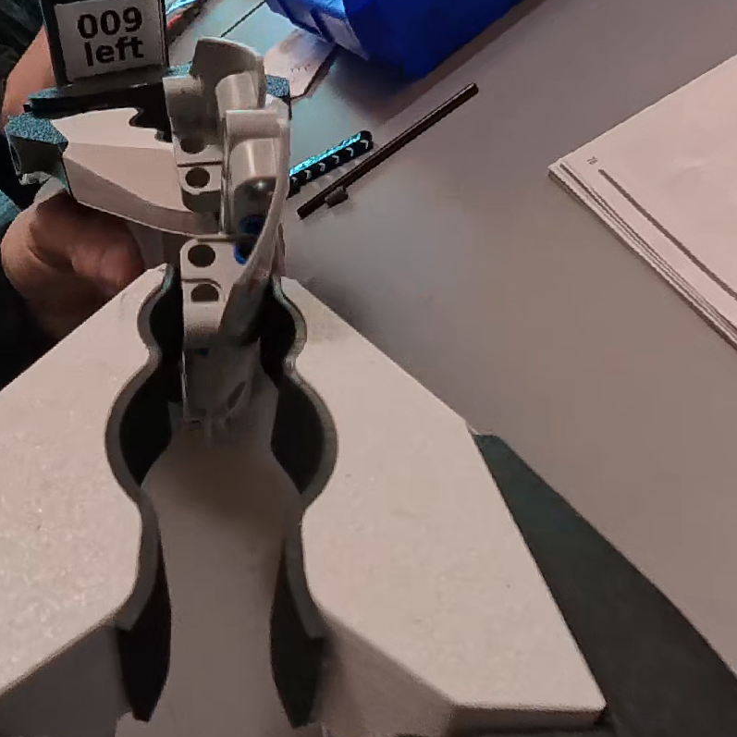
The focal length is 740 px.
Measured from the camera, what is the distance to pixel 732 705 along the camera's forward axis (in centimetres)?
7.2

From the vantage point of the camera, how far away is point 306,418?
0.330ft

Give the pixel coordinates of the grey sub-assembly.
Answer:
(221, 192)

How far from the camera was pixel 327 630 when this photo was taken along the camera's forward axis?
7.1cm

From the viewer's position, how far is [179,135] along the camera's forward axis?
0.135 m

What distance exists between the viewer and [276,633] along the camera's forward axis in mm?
188

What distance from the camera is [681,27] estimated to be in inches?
11.71

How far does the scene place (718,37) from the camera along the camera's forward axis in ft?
0.925

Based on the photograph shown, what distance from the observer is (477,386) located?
228 mm
